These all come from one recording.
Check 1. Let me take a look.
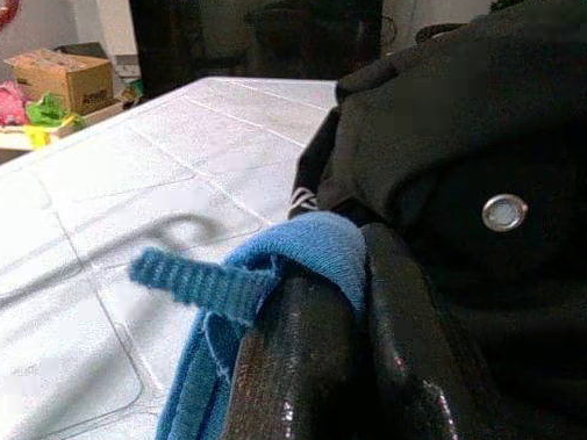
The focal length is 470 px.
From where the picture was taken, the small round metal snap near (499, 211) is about 15.0 centimeters away.
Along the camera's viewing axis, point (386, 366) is 6.0 centimeters out.
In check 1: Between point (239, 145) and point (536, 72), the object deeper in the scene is point (239, 145).
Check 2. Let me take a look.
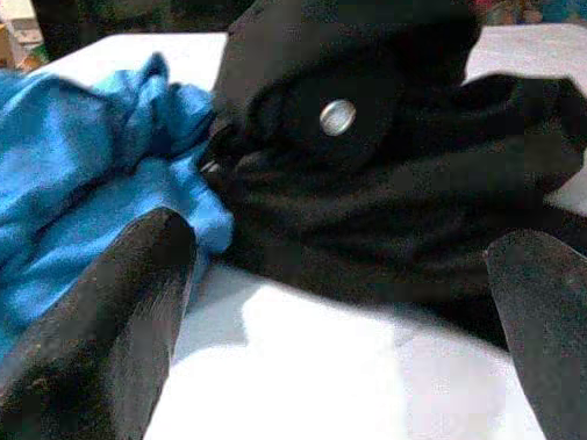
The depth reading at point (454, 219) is 18.4 centimeters.
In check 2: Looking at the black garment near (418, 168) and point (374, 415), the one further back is the black garment near (418, 168).
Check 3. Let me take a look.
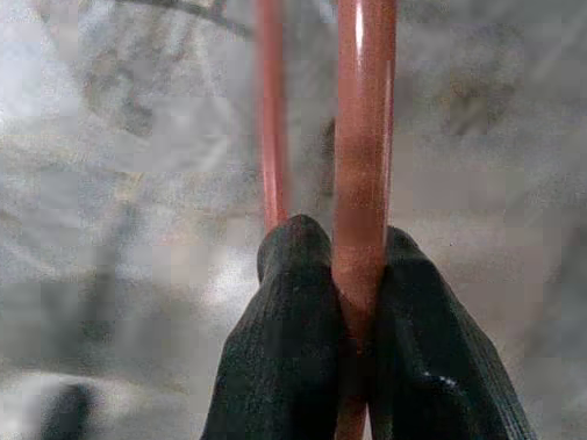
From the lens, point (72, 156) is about 69.8 centimeters away.
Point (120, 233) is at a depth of 69.0 centimeters.
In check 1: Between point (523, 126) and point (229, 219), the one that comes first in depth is point (523, 126).
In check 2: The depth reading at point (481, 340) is 17.4 centimeters.
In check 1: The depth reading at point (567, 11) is 17.9 centimeters.
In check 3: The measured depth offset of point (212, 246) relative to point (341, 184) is 64.5 centimeters.
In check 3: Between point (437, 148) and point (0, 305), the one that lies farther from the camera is point (437, 148).
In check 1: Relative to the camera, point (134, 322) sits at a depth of 22.5 centimeters.
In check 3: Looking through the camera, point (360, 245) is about 7.1 centimeters away.
